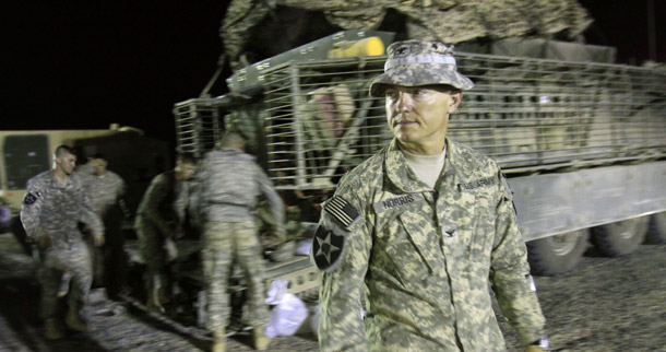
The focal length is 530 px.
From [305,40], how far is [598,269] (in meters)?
4.05

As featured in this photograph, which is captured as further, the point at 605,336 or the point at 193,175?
the point at 193,175

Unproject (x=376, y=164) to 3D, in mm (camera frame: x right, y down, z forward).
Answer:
(129, -34, 1570)

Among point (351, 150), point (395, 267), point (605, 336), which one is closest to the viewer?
point (395, 267)

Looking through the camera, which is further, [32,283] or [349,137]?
[32,283]

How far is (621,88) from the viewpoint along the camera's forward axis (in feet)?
18.8

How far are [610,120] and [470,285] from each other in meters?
4.82

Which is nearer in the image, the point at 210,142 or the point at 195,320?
the point at 195,320

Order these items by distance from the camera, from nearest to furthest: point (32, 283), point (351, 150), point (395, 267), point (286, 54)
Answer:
point (395, 267)
point (351, 150)
point (286, 54)
point (32, 283)

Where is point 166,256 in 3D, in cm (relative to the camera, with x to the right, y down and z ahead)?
(-156, 75, 491)

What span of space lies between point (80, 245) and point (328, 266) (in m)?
3.53

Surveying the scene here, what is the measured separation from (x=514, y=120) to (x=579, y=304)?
1.67 m

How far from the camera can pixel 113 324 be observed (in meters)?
4.55

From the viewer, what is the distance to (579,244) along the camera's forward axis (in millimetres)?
5602

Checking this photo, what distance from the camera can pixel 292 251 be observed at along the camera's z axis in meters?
4.46

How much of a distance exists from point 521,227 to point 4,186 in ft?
22.2

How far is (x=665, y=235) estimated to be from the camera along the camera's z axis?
668 cm

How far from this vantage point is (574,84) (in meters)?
5.13

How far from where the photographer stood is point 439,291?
4.85ft

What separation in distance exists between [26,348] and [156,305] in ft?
3.53

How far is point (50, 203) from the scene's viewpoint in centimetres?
418

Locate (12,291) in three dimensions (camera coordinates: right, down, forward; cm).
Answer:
(-362, 130, 595)

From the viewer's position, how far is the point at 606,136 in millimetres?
5594
